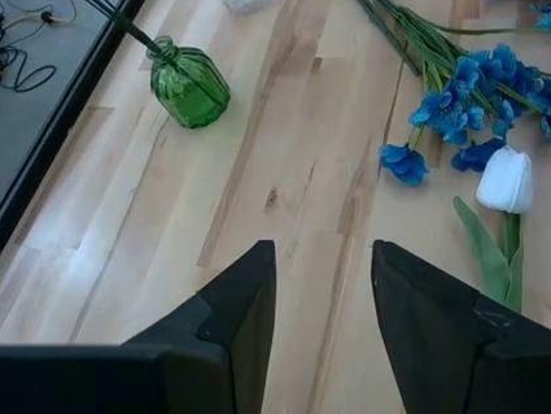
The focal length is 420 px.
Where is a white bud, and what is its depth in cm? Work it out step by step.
Location: (506, 186)
Edge pixels: (501, 209), (515, 150)
Size in pixels = √((515 − 501)² + (209 − 150)²) = 61 px
True size ≈ 4.1 cm
Distance from the camera = focal length × true size ÷ size in pixels = 420 × 4.1 ÷ 61 = 28.2 cm
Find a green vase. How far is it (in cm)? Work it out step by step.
Location: (192, 90)
Edge pixels: (155, 40), (214, 119)
Size in pixels = √((214 − 155)² + (119 − 40)²) = 99 px
True size ≈ 8.8 cm
Distance from the camera = focal length × true size ÷ size in pixels = 420 × 8.8 ÷ 99 = 37.3 cm
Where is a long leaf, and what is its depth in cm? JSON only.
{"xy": [492, 258], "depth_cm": 26.0}
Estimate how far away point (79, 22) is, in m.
2.271
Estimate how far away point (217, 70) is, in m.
0.409
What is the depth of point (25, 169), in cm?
45.0
